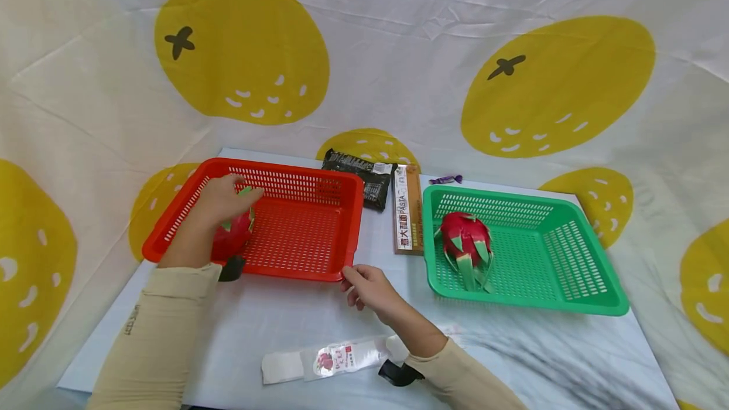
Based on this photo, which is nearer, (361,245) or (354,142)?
(361,245)

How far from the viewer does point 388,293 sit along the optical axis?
0.397m

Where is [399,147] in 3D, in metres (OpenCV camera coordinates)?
(0.092, -0.166, 0.708)

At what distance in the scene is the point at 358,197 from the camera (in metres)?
0.558

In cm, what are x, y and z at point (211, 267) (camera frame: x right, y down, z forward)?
(-19.5, 8.9, 34.7)

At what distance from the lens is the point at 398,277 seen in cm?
56.8

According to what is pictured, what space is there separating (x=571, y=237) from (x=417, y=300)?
0.368m

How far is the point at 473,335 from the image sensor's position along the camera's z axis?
1.659 feet

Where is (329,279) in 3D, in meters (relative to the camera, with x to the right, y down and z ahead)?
(-0.060, 0.141, 0.466)

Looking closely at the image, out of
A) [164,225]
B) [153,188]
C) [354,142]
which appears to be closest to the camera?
[164,225]

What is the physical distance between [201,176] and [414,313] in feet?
1.618

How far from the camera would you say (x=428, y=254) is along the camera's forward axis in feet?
1.617

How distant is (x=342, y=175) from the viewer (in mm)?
593

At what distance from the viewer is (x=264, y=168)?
599 mm

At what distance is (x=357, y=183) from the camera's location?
0.575 meters

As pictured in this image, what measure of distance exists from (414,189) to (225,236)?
0.438 meters

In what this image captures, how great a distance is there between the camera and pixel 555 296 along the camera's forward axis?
1.868 ft

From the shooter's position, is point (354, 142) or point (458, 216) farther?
point (354, 142)

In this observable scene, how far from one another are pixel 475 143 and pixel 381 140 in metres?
0.231

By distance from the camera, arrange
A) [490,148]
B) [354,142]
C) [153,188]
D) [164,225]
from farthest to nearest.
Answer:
[354,142], [490,148], [153,188], [164,225]

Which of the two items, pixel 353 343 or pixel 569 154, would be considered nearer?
pixel 353 343

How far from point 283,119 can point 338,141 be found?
14.9cm

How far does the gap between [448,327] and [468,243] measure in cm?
17.9
